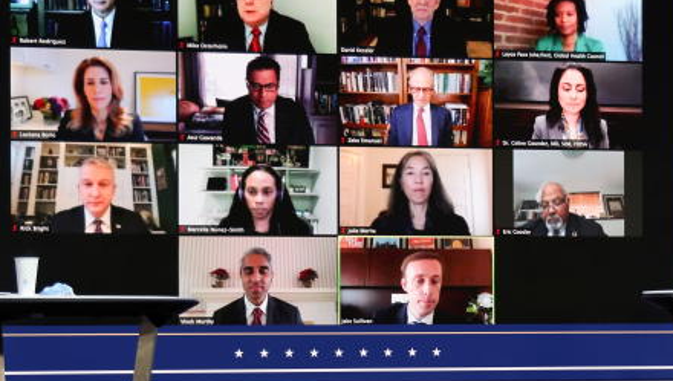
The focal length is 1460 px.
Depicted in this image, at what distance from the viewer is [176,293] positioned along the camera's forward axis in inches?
289

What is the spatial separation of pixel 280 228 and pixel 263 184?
0.78 ft

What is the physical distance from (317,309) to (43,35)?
75.3 inches

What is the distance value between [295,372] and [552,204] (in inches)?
62.3

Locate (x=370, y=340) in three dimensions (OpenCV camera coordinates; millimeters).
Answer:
(177, 768, 7490)

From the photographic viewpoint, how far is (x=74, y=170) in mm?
7320

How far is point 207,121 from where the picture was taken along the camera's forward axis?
7396 millimetres

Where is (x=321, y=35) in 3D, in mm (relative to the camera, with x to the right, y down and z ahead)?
(-72, -788, 7500)

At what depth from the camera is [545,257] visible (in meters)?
7.55

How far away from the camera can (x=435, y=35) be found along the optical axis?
756 cm

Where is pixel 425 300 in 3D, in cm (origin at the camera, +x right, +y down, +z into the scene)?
(46, 57, 751)

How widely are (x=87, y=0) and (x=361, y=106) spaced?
145 cm

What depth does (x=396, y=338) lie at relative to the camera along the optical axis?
7.51 metres

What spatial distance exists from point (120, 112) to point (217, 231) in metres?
0.76

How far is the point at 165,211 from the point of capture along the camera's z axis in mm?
7354

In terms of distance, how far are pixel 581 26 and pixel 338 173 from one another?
1.50 m

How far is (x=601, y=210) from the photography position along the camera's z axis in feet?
24.9

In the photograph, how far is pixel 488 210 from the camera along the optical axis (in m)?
7.52
